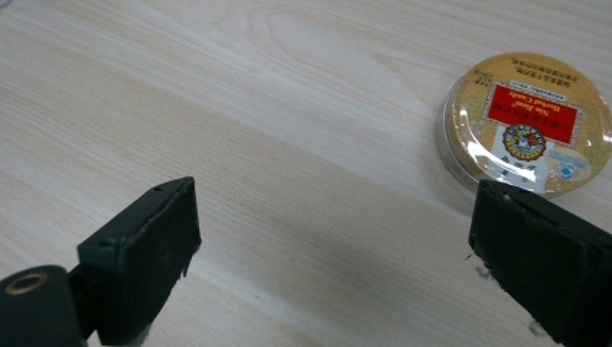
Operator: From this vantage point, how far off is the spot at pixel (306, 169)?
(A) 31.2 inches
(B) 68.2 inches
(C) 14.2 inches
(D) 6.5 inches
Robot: D
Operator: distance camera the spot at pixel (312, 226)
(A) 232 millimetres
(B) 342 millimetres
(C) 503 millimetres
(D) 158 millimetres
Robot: D
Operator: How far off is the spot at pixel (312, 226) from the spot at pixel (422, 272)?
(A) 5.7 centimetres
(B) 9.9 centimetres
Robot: A
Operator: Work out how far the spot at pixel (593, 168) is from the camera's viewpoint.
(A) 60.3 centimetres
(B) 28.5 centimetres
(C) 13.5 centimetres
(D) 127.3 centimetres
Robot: C
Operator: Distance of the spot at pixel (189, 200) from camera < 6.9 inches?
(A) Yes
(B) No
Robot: A
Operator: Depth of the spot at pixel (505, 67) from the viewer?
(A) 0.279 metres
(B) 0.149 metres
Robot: B
